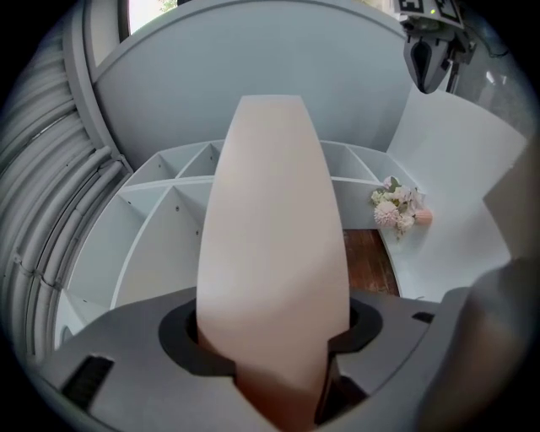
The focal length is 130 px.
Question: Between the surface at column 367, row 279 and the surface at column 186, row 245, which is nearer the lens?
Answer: the surface at column 186, row 245

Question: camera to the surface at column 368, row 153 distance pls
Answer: 47.5 centimeters

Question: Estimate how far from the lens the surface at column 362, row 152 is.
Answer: 47.4 centimeters

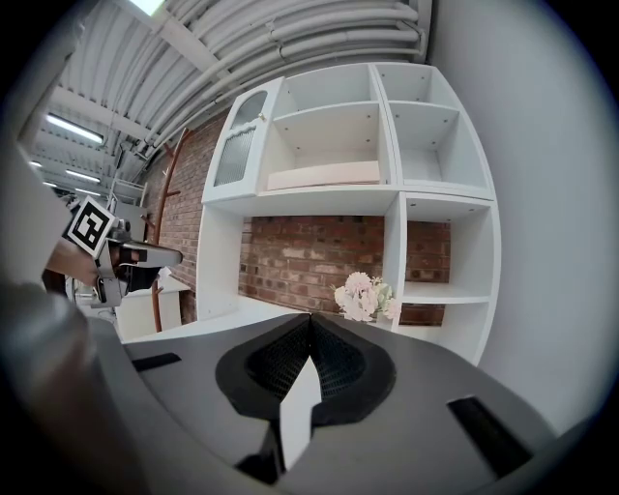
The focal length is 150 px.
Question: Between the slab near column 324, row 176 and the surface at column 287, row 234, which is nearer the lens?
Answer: the slab near column 324, row 176

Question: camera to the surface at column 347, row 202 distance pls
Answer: 43.9 centimeters

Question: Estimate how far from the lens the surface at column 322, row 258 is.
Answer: 66.9 centimeters

